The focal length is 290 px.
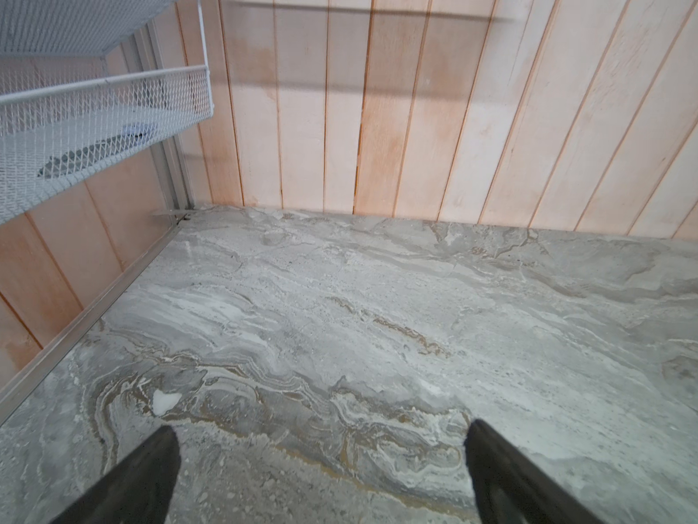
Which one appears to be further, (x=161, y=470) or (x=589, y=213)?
(x=589, y=213)

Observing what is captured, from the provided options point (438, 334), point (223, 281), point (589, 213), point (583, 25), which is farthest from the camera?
point (589, 213)

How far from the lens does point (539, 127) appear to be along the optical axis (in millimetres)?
431

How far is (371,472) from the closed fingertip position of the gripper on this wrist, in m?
0.121

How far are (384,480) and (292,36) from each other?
1.492ft

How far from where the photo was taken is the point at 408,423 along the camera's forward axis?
214 mm

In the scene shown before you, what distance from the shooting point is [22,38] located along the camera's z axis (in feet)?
0.690

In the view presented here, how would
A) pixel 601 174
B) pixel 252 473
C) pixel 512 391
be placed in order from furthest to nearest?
pixel 601 174 → pixel 512 391 → pixel 252 473

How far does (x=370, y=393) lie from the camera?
229 millimetres

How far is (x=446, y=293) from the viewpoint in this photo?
0.331m

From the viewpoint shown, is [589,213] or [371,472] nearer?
[371,472]

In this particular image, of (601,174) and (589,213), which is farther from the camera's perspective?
(589,213)

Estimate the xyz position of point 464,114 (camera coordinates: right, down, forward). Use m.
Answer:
(0.156, -0.188, 0.425)

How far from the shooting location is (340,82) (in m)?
0.406

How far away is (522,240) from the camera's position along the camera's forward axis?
0.430 metres

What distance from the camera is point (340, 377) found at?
237 millimetres

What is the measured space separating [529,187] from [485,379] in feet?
1.094

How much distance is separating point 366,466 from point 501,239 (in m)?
0.346

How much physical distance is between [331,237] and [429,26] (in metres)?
0.269

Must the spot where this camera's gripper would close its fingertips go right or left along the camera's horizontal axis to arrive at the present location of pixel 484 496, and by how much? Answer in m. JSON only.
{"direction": "right", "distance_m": 0.048}

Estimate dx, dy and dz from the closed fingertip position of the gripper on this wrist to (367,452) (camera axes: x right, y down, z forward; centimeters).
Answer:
(2.1, 6.5, 10.3)

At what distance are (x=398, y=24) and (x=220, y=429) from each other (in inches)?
17.68

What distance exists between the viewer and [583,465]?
205 millimetres

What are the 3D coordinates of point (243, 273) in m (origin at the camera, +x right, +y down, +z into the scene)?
(-0.123, 0.013, 0.327)

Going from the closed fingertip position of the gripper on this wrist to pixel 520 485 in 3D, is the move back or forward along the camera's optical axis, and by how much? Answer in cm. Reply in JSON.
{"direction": "back", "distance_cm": 2.1}

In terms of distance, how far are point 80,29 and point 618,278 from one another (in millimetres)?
605

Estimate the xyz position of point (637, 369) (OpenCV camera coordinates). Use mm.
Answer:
(244, 86, 273)
